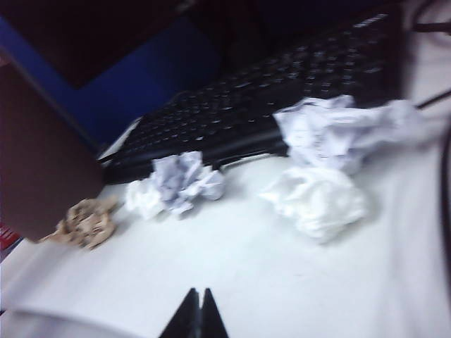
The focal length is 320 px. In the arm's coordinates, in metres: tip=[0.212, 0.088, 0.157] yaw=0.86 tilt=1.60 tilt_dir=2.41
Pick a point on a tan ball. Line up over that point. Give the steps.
Tan ball: at (84, 222)
Going straight down, the gripper lands: below the image
Offset right in the image ≈ -0.218 m
Offset up in the image ≈ 0.221 m
Image right, in the arm's axes = (cos(yaw), sin(yaw)) = (cos(0.86), sin(0.86)) = (0.652, 0.758)
Image up, in the arm's axes = (-sin(yaw), cos(yaw)) = (-0.758, 0.652)
Move = offset right × image right + offset up × image up = -0.218 × (0.652, 0.758) + 0.221 × (-0.758, 0.652) = (-0.310, -0.021) m
New position = tip + move = (0.212, 0.088) + (-0.310, -0.021) = (-0.098, 0.067) m
Distance to move = √((-0.310)² + (-0.021)²) = 0.311 m
Lined up before the move (within 0.02 m)? 0.311 ≥ 0.02, so no
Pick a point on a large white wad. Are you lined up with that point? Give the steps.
Large white wad: at (317, 201)
Going straight down, the gripper lands: below the image
Offset right in the image ≈ 0.035 m
Offset up in the image ≈ 0.085 m
Image right, in the arm's axes = (cos(yaw), sin(yaw)) = (cos(0.86), sin(0.86)) = (0.652, 0.758)
Image up, in the arm's axes = (-sin(yaw), cos(yaw)) = (-0.758, 0.652)
Move = offset right × image right + offset up × image up = 0.035 × (0.652, 0.758) + 0.085 × (-0.758, 0.652) = (-0.042, 0.082) m
New position = tip + move = (0.212, 0.088) + (-0.042, 0.082) = (0.170, 0.170) m
Distance to move = √((-0.042)² + 0.082²) = 0.092 m
Lined up (within 0.02 m)? 0.092 ≥ 0.02, so no
